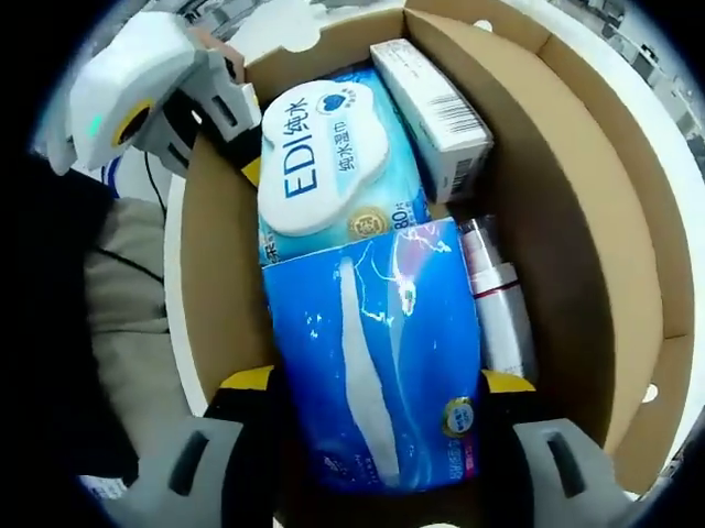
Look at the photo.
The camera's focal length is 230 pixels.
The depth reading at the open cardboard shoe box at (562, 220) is 6.0 centimetres.
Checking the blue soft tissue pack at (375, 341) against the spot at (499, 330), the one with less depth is the blue soft tissue pack at (375, 341).
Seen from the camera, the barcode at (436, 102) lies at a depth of 8.9 centimetres.
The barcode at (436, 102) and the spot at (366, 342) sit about 11.4 centimetres from each other.
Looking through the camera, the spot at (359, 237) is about 10.8 centimetres away.
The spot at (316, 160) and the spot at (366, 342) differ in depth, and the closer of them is the spot at (366, 342).
